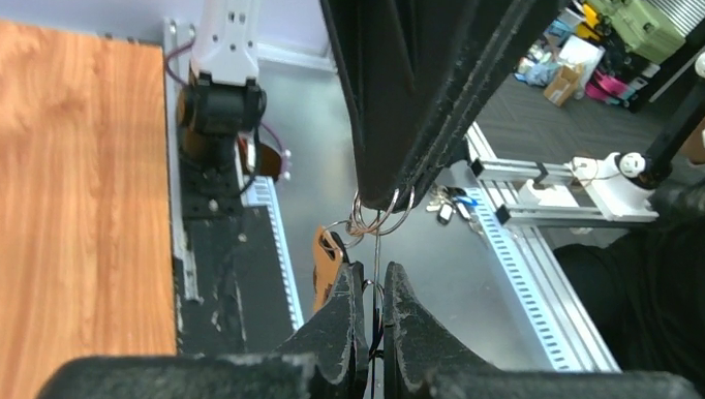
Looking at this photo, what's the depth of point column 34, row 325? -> About 41 centimeters.
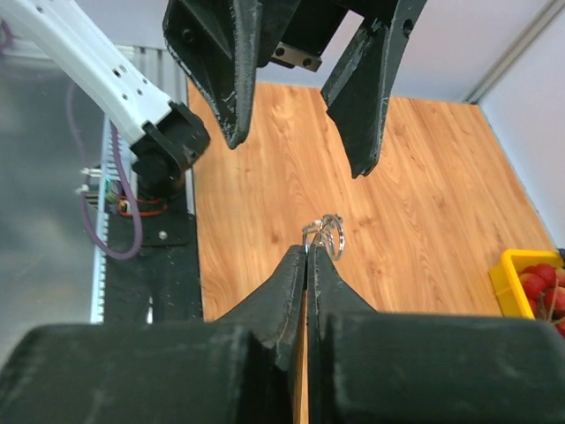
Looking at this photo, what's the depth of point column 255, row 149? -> About 67 centimeters.
